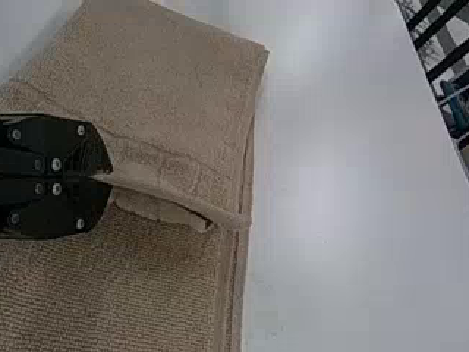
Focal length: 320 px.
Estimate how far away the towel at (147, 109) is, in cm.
25.4
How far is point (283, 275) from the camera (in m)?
0.240
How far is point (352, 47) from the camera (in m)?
0.479
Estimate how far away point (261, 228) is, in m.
0.253
